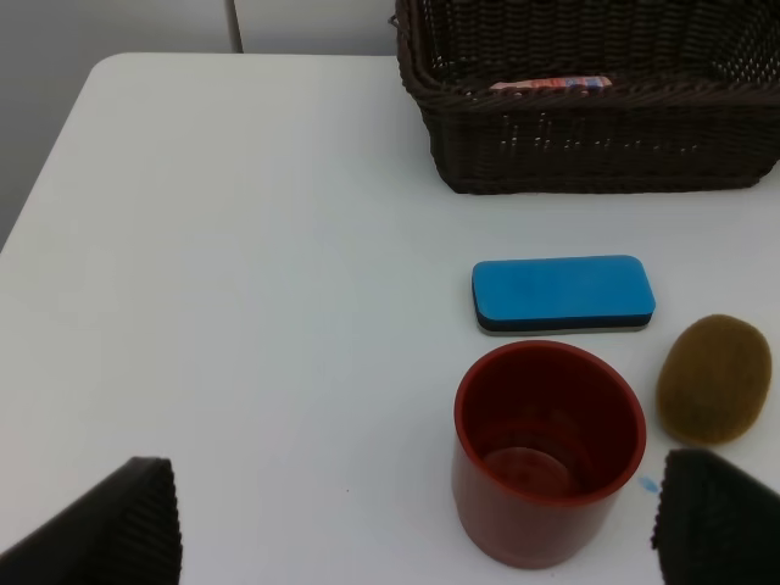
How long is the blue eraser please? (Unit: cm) 11.1 cm
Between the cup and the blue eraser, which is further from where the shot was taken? the blue eraser
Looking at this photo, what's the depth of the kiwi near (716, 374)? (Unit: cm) 39.8 cm
